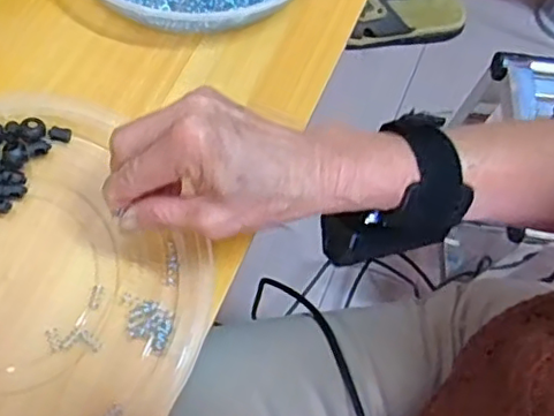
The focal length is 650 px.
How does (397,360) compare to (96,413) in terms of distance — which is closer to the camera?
(96,413)

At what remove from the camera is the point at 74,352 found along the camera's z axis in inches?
14.52

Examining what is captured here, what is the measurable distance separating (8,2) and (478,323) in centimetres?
41.0

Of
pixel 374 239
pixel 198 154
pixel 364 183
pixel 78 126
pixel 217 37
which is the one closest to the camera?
pixel 198 154

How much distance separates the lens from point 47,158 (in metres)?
0.414

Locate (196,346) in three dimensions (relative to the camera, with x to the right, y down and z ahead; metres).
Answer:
(-0.046, 0.077, 0.377)

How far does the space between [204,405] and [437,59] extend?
0.840 m

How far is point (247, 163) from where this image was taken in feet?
1.037

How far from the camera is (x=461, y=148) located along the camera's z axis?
1.165ft

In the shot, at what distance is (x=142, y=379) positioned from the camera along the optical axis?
37.0 centimetres

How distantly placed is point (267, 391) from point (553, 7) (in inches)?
35.82

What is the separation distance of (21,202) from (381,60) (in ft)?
2.633

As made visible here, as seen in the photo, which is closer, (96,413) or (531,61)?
(96,413)

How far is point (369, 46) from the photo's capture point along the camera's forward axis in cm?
107.8

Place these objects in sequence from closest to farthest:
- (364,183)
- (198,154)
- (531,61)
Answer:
1. (198,154)
2. (364,183)
3. (531,61)

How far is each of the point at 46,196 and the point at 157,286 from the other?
0.092m

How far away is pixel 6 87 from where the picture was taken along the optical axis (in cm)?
45.0

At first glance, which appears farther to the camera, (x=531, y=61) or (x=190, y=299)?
(x=531, y=61)

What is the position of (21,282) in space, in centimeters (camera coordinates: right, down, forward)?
(-15.3, 4.6, 38.3)

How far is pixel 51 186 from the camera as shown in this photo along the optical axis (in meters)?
0.405

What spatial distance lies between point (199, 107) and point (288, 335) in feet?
0.646

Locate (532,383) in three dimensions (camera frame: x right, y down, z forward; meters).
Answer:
(0.114, 0.078, 0.332)

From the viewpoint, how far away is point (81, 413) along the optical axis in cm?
35.9
